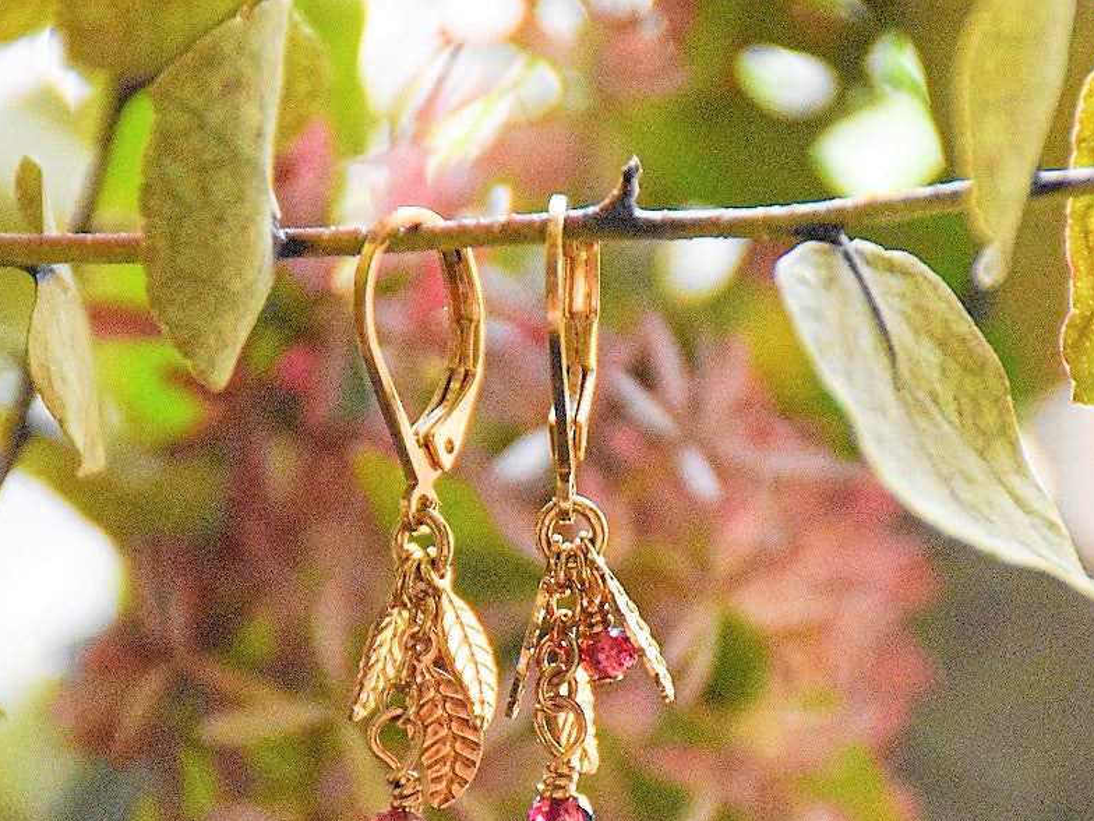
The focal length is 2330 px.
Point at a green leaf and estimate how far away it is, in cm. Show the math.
Position in the image: (214, 187)
Endpoints: (200, 376), (233, 16)
Apparent size = √((233 - 200)² + (376 - 16)²) = 362 px
Actual size ≈ 1.8 cm
Distance = focal length · actual size / apparent size = 2330 · 1.8 / 362 = 11.6 cm
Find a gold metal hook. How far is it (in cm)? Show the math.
Position in the image: (571, 341)
Endpoints: (565, 197), (571, 500)
Apparent size = √((571 - 565)² + (500 - 197)²) = 303 px
Actual size ≈ 1.8 cm
Distance = focal length · actual size / apparent size = 2330 · 1.8 / 303 = 13.8 cm
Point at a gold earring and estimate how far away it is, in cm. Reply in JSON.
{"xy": [424, 606], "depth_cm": 13.2}
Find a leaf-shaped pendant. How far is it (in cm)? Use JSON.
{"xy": [635, 626], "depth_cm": 12.9}
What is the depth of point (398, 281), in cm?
18.3
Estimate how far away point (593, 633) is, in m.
0.14
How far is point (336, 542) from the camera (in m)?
0.18
